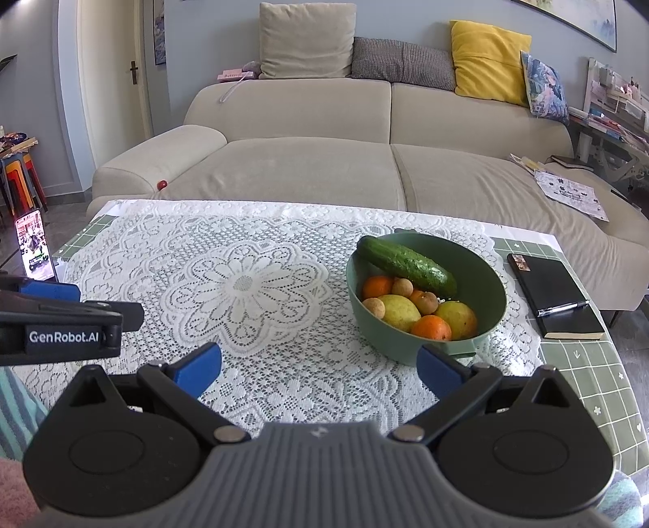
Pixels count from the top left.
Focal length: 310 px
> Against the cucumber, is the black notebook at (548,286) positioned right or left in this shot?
right
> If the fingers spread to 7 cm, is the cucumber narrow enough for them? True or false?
true
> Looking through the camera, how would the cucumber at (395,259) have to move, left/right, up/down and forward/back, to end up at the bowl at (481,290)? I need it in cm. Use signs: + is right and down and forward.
12.4, 4.0, 0.3
